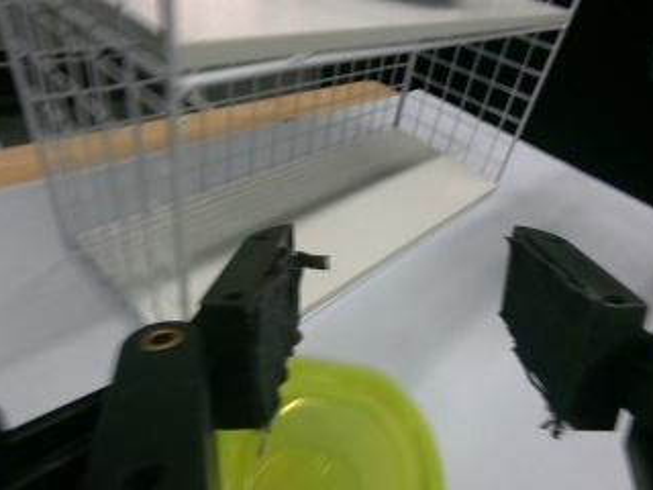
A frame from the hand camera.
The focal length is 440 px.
1. Does the camera see the point at (570, 213) at a greater distance than the point at (627, 137)?
no
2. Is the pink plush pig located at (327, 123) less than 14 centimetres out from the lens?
no pink plush pig in view
3. Who is nearer to the camera, the point at (521, 450) or the pale table sheet located at (54, 297)?
the point at (521, 450)
